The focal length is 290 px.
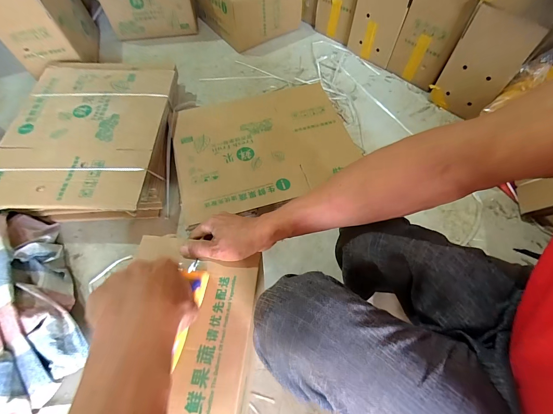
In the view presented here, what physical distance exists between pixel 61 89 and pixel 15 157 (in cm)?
29.2

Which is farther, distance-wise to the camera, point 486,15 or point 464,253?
point 486,15

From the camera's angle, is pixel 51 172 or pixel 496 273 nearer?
pixel 496 273

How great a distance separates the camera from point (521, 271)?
15.56 inches

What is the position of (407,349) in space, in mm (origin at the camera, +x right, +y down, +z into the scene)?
(122, 134, 268)

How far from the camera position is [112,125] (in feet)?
2.74

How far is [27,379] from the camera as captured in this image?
1.917ft

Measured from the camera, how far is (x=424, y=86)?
1.16 metres

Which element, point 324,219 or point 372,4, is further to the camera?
point 372,4

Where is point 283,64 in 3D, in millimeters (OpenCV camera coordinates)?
(29, -613, 1258)

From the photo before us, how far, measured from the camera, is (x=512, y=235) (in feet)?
2.76

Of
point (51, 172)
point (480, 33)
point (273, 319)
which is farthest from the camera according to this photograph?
point (480, 33)

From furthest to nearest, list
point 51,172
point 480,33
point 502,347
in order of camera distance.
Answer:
point 480,33 → point 51,172 → point 502,347

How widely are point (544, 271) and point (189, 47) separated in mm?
1444

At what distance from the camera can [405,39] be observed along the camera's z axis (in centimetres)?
106.2

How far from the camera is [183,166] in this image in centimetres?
84.5

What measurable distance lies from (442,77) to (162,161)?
0.99 meters

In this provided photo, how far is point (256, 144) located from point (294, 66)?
54.9 cm

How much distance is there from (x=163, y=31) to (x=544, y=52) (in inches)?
53.01

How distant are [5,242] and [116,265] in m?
0.23

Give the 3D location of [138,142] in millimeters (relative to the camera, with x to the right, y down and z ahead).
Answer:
(-384, -179, 808)

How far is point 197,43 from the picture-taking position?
1.29 meters

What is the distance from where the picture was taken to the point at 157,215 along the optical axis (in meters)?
0.83
